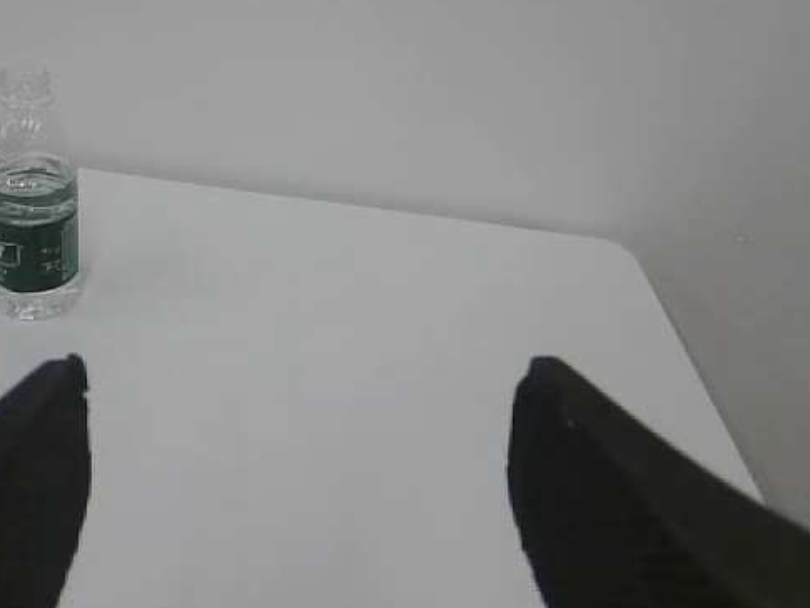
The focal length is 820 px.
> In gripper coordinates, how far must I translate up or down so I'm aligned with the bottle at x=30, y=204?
down by 13.8 cm
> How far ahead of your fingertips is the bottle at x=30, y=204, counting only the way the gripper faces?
38.6 cm
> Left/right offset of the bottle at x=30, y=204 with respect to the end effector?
left by 16.3 cm
